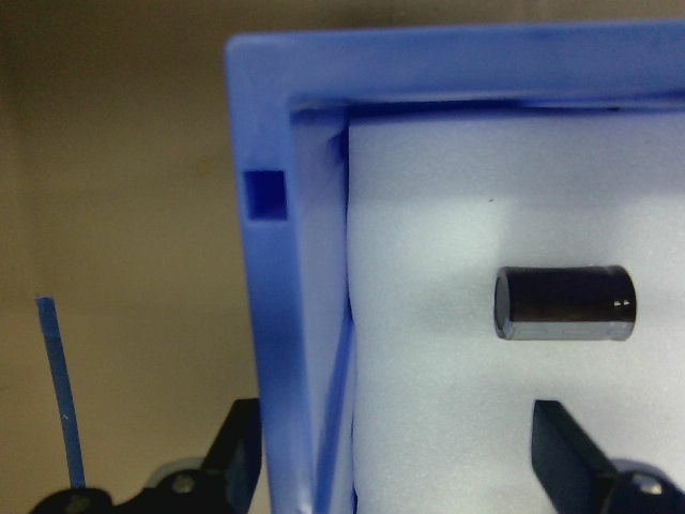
depth of the surface at (441,402) (inches) ... 10
camera-to-surface at (445,442) distance (inches) ... 10
straight-line distance the surface at (415,395) to the surface at (445,442) (inches) ... 1
distance from the surface at (493,453) to the surface at (528,371) (inches) ... 2
